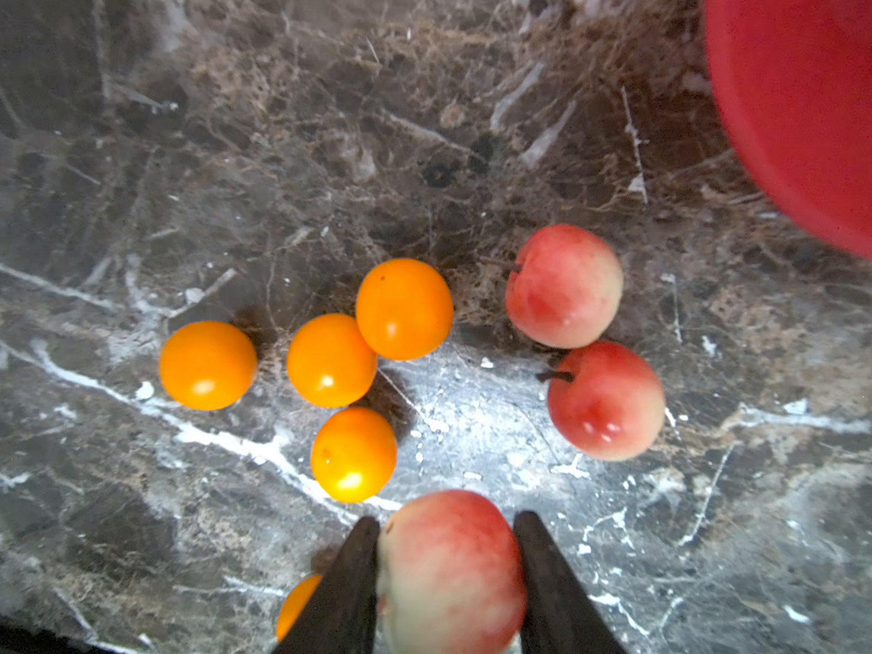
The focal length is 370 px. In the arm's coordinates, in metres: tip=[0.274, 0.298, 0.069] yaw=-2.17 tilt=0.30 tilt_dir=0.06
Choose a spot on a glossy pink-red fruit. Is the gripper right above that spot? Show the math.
Glossy pink-red fruit: at (451, 589)
Going straight down, the gripper lands at: (450, 534)
Error right in the picture ≈ 0.005 m
Error up in the picture ≈ 0.007 m, after correcting for the viewing angle (in raw pixels, the point is below the landing spot)
Picture right, in the arm's axes = (cos(yaw), sin(yaw)) = (cos(-2.17), sin(-2.17)) = (-0.564, -0.826)
Picture up, in the arm's axes = (-sin(yaw), cos(yaw)) = (0.826, -0.564)
Move = error right * picture right + error up * picture up = 0.005 * (-0.564, -0.826) + 0.007 * (0.826, -0.564) = (0.003, -0.008) m
Target = tip + move = (0.274, 0.298) + (0.003, -0.008) = (0.277, 0.290) m
Length of the move = sqrt(0.003^2 + (-0.008)^2) = 0.009 m
Lined up (within 0.02 m)? 0.009 < 0.02, so yes
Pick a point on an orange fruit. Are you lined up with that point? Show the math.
Orange fruit: at (404, 303)
Going straight down, the gripper lands at: (450, 534)
Error right in the picture ≈ -0.021 m
Error up in the picture ≈ 0.050 m
Picture right, in the arm's axes = (cos(yaw), sin(yaw)) = (cos(-2.17), sin(-2.17)) = (-0.564, -0.826)
Picture up, in the arm's axes = (-sin(yaw), cos(yaw)) = (0.826, -0.564)
Move = error right * picture right + error up * picture up = -0.021 * (-0.564, -0.826) + 0.050 * (0.826, -0.564) = (0.053, -0.011) m
Target = tip + move = (0.274, 0.298) + (0.053, -0.011) = (0.327, 0.287) m
Length of the move = sqrt(0.053^2 + (-0.011)^2) = 0.054 m
Lined up (within 0.02 m)? 0.054 >= 0.02, so no
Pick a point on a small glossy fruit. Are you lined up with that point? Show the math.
Small glossy fruit: at (207, 359)
Going straight down, the gripper lands at: (450, 534)
Error right in the picture ≈ -0.098 m
Error up in the picture ≈ 0.027 m
Picture right, in the arm's axes = (cos(yaw), sin(yaw)) = (cos(-2.17), sin(-2.17)) = (-0.564, -0.826)
Picture up, in the arm's axes = (-sin(yaw), cos(yaw)) = (0.826, -0.564)
Move = error right * picture right + error up * picture up = -0.098 * (-0.564, -0.826) + 0.027 * (0.826, -0.564) = (0.078, 0.066) m
Target = tip + move = (0.274, 0.298) + (0.078, 0.066) = (0.352, 0.364) m
Length of the move = sqrt(0.078^2 + 0.066^2) = 0.102 m
Lined up (within 0.02 m)? 0.102 >= 0.02, so no
